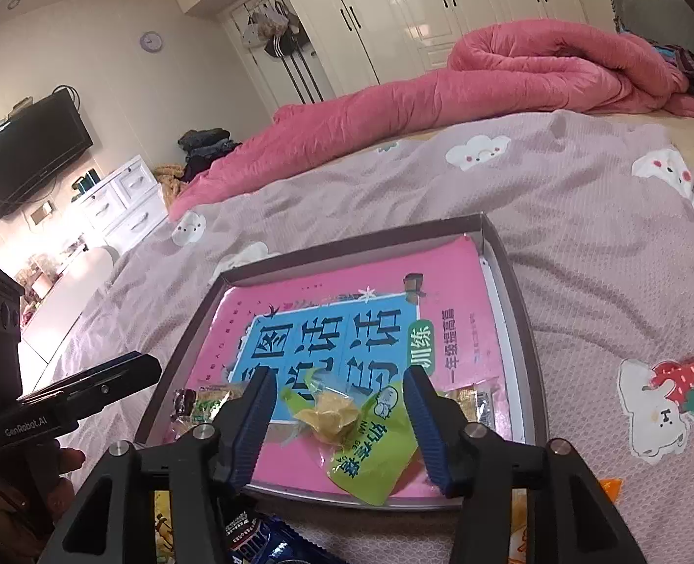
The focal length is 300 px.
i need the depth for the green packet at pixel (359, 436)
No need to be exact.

16 centimeters

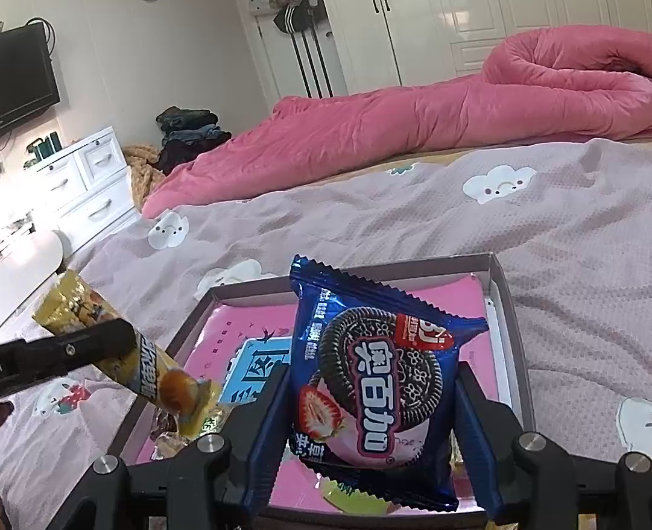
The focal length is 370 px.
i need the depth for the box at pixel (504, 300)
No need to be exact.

26 centimeters

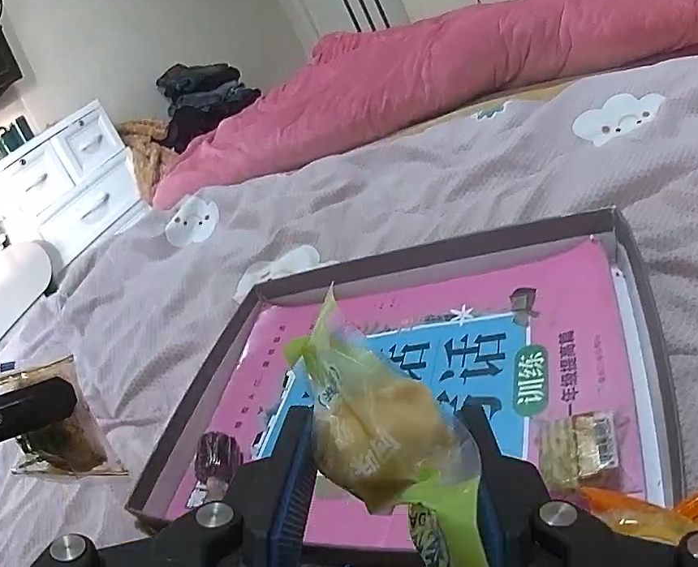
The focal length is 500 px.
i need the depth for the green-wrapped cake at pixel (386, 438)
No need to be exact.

10 centimeters

